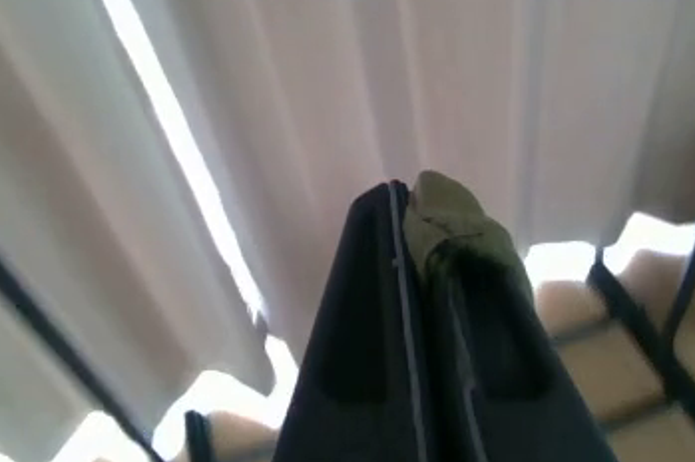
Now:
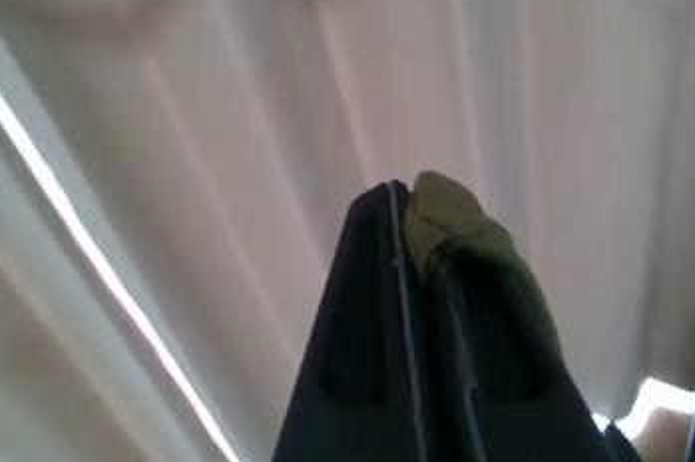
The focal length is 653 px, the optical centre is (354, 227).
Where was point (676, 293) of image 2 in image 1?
[679, 113]
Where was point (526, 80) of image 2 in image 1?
out of view
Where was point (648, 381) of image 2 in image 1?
[635, 215]
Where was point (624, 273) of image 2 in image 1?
[636, 83]
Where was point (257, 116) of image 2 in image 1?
out of view
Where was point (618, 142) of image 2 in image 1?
out of view
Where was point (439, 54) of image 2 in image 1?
out of view
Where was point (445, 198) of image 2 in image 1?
on the gripper
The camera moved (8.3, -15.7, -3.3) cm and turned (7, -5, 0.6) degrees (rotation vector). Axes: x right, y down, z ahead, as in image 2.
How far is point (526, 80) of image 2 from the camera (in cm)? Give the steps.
Same point in image 1: out of view, so can't triangulate
Estimated depth ≈ 66.7 cm
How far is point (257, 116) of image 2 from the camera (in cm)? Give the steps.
Same point in image 1: out of view, so can't triangulate
Estimated depth ≈ 56.8 cm
